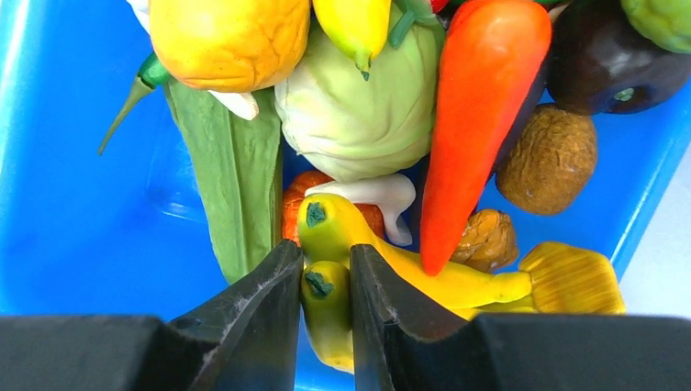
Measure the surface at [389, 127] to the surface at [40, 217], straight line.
Close to 163 millimetres.

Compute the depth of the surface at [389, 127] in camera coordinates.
That's 184 millimetres.

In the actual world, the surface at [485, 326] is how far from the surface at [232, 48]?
Around 114 millimetres.

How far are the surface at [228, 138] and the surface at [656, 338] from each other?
approx 200 millimetres

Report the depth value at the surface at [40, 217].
Maybe 171 millimetres.

